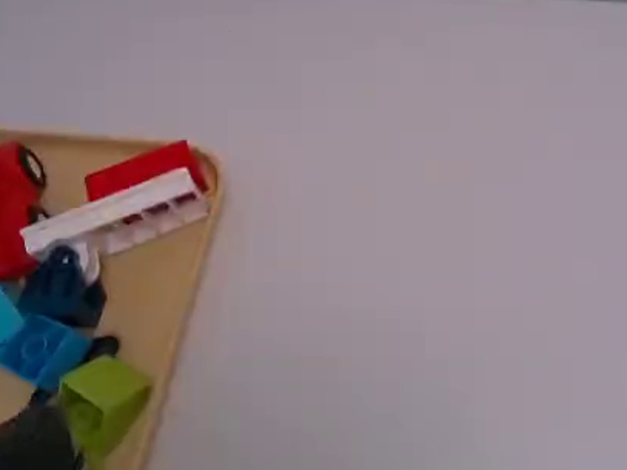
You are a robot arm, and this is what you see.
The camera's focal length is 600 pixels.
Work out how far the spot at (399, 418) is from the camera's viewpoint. ~30.7 centimeters
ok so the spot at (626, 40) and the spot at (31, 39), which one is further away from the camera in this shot The spot at (31, 39)
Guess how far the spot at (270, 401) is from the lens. ~32.3 centimeters
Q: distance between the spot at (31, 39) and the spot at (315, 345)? ~34.5 centimeters
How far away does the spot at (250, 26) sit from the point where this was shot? ~45.3 centimeters
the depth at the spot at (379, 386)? ~31.6 centimeters
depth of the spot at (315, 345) ~33.2 centimeters
